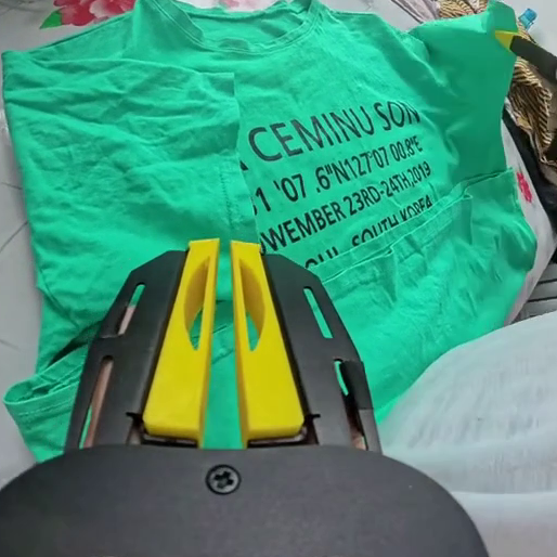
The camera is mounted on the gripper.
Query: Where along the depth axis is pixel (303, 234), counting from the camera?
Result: I'd say 10.4 inches.
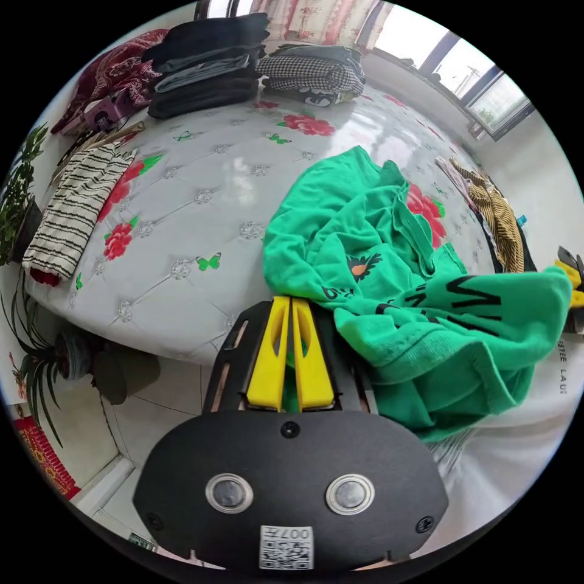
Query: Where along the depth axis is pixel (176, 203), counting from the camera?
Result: I'd say 9.2 inches.
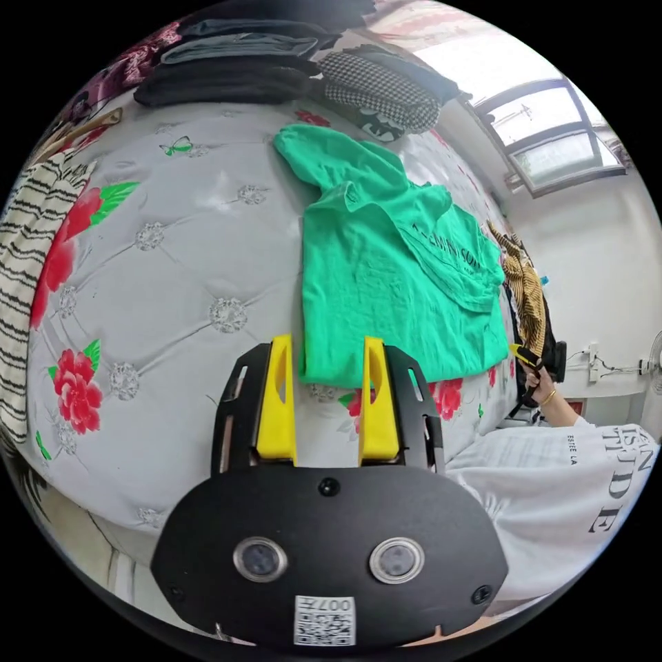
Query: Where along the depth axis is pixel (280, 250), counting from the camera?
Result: I'd say 7.4 inches.
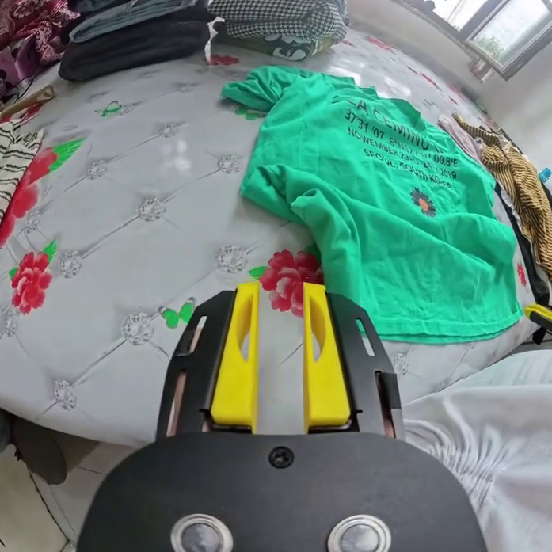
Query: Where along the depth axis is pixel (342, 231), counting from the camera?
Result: I'd say 9.3 inches.
